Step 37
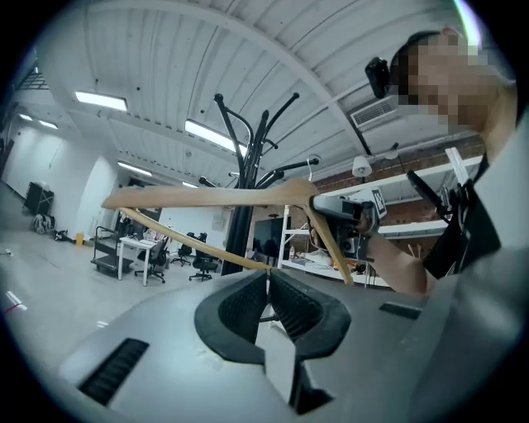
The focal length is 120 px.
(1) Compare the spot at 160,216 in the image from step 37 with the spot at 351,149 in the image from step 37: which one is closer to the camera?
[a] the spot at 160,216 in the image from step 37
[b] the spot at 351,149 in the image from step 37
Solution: b
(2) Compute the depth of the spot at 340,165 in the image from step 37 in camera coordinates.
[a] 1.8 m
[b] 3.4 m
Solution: a
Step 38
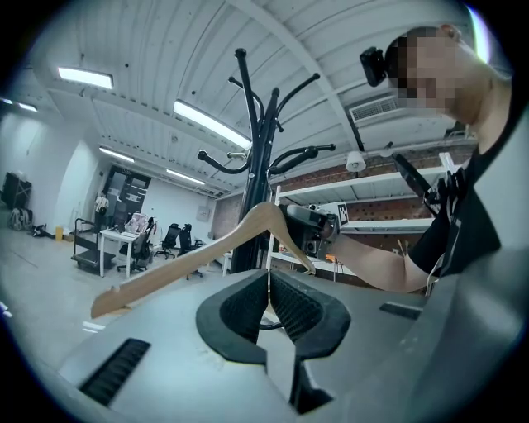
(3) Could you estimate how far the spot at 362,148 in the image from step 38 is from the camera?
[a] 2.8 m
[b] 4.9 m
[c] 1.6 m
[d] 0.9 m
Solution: c
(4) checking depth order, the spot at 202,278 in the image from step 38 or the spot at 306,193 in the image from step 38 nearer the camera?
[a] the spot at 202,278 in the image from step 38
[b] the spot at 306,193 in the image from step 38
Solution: b
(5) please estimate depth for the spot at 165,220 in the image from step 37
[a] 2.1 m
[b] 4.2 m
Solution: b
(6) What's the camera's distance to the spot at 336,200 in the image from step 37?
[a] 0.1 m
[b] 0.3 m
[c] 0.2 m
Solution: c
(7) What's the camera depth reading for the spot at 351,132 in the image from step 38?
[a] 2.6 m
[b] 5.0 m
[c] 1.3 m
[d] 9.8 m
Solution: c
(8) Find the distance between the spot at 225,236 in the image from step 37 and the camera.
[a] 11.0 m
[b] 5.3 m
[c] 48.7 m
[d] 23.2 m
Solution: b
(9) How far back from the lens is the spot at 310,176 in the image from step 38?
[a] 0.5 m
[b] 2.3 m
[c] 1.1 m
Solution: b
